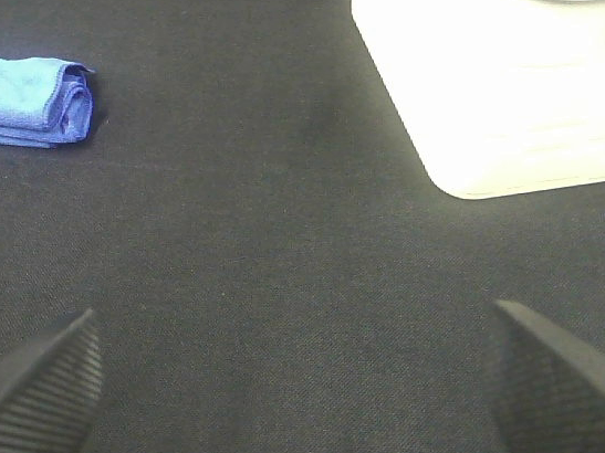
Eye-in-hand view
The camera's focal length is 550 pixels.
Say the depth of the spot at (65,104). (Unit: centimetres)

45.4 cm

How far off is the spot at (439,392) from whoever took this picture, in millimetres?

333 mm

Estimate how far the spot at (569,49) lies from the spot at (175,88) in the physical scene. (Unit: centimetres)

34.3 cm

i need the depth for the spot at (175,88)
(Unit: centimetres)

51.6 cm

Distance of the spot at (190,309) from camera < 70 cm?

yes

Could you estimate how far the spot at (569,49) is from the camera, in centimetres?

29.7 cm

